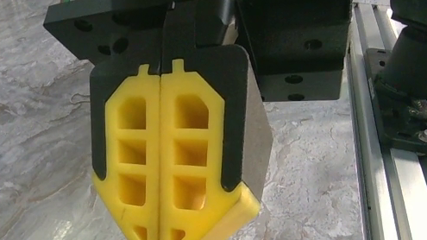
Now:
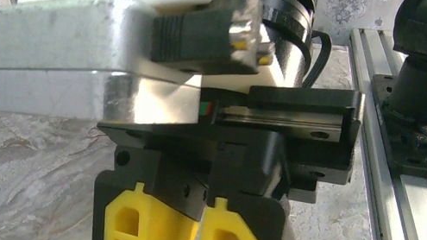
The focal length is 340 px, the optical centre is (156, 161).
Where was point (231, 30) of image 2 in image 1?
out of view
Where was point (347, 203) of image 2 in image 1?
[336, 175]
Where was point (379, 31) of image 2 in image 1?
[374, 5]
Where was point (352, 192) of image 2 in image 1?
[342, 165]
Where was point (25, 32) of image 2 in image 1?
out of view
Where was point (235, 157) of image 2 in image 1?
moved
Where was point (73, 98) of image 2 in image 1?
moved
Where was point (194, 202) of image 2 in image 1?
hidden
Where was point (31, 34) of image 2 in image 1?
out of view
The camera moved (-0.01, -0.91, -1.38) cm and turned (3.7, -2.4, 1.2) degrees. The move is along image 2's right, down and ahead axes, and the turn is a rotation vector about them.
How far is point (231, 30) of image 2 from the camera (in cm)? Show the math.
Same point in image 1: out of view, so can't triangulate
Estimated depth ≈ 6.5 cm
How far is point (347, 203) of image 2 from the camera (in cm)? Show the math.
Same point in image 1: (336, 175)
Lens distortion: small
Corrected for the turn = (336, 175) rotated by (-3.7, 2.4, -1.2) degrees = (356, 194)
Shift in x = 356 - 347 = 9 px, too small to triangulate
Estimated depth ≈ 28.4 cm
